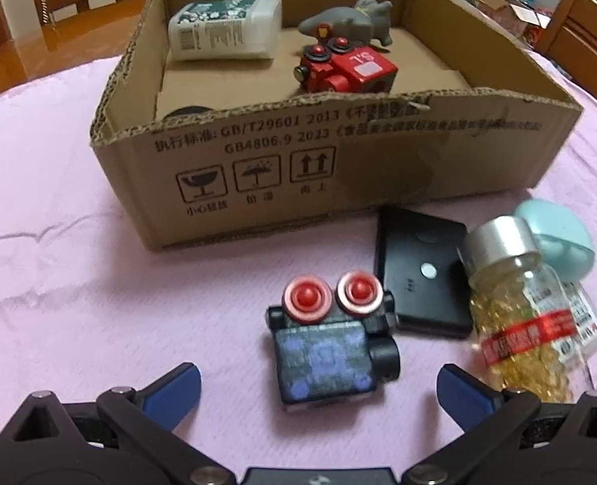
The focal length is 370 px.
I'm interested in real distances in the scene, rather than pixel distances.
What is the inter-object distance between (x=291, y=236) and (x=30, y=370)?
0.15 metres

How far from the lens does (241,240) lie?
0.19 metres

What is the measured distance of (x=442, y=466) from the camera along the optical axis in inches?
2.24

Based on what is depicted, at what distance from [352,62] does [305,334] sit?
17.0cm

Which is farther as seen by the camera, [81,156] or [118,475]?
[81,156]

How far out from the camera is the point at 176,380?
116mm

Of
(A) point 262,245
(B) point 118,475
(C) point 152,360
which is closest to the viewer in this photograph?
(B) point 118,475

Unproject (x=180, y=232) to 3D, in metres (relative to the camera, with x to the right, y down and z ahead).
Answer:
(-0.057, -0.005, 0.172)

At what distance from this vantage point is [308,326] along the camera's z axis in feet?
0.44

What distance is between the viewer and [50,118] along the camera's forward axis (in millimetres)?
252

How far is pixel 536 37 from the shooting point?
2316 mm

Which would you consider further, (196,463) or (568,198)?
(568,198)

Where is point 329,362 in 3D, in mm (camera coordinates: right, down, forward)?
(11, 42, 126)

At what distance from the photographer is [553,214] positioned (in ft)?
0.56

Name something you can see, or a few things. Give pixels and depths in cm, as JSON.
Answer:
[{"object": "grey animal toy", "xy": [348, 22], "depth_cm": 23.8}, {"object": "white bottle", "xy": [226, 30], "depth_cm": 24.1}, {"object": "capsule bottle", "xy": [516, 308], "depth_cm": 13.0}, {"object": "black case", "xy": [422, 274], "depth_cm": 17.0}, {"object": "red toy car", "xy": [348, 67], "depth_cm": 20.8}, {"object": "black toy car", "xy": [331, 343], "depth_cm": 13.0}]

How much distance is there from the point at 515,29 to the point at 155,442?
11.094 ft

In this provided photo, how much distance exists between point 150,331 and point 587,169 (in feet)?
1.14

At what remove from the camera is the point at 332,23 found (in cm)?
24.4
